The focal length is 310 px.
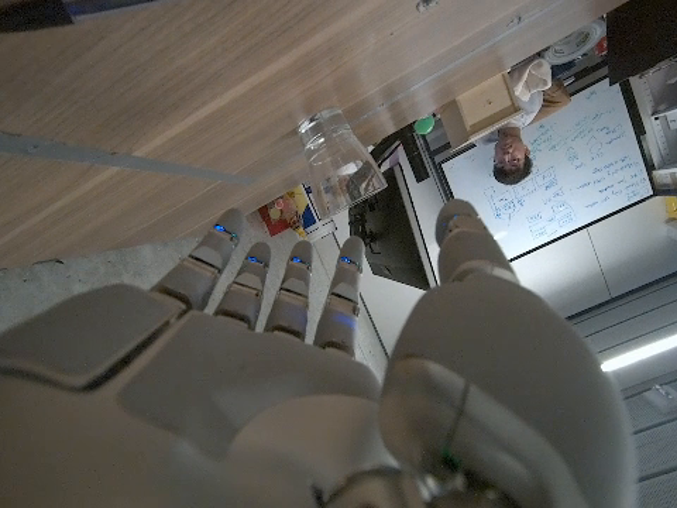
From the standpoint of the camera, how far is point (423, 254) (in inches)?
36.67

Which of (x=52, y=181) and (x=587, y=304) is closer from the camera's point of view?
(x=52, y=181)

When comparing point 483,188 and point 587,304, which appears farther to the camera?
point 587,304

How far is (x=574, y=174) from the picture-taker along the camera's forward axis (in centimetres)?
204.2

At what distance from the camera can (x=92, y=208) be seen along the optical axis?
1.019 feet

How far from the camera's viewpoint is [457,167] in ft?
6.90

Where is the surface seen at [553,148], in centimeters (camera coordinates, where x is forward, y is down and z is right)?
(203.2, -63.2, 141.0)

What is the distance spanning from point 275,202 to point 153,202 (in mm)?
628

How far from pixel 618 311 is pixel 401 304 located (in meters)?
1.55

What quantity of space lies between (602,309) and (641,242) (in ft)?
1.74

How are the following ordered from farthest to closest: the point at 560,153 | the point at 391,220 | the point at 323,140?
1. the point at 560,153
2. the point at 391,220
3. the point at 323,140

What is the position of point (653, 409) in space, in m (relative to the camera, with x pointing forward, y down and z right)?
(1.499, 0.714, 1.560)

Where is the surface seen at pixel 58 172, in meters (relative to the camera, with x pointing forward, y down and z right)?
(0.228, -0.053, -0.199)

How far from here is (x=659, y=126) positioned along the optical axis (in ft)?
6.44

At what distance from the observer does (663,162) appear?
6.530 feet

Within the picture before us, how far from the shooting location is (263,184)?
564 millimetres

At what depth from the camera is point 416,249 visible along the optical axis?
0.94m

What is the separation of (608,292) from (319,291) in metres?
2.33

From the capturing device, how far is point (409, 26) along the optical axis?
27.9 cm

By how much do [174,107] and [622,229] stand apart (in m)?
3.02

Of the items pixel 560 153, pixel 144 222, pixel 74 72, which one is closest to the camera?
pixel 74 72

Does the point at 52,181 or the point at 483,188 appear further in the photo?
the point at 483,188

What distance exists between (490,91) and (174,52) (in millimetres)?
788
